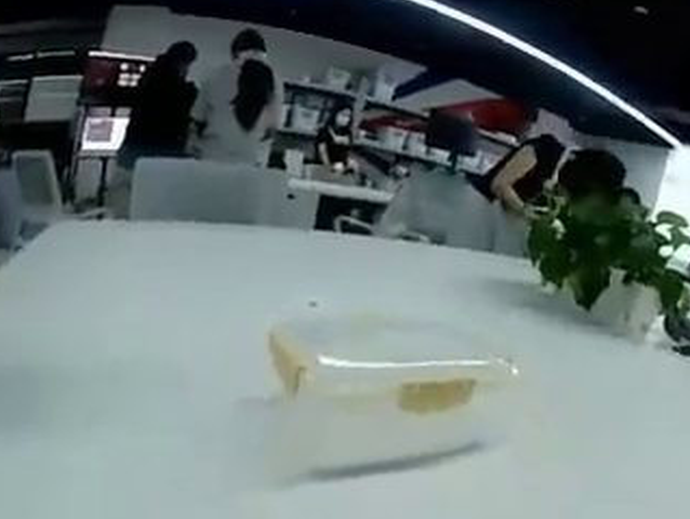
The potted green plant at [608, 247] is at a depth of 74.6 cm.
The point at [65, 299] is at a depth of 53.1 cm.
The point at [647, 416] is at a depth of 43.3 cm.
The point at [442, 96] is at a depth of 588.0 cm.
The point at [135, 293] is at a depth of 58.7 cm.
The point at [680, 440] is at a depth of 38.2 cm.
